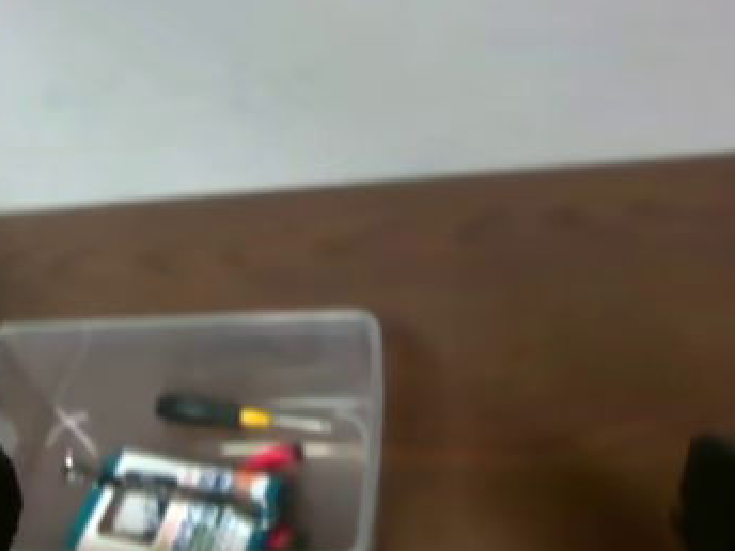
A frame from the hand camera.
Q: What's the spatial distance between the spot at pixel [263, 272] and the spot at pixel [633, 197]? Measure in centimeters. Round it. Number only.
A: 38
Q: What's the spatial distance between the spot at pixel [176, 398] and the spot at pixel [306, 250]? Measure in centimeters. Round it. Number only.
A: 21
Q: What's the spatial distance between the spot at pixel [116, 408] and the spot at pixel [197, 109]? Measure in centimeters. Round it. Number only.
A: 31
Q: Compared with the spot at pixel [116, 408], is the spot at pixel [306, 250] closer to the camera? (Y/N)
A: N
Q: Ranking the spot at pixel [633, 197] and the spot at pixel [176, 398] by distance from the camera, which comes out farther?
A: spot at pixel [633, 197]
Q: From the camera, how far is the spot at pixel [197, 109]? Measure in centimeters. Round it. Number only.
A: 71
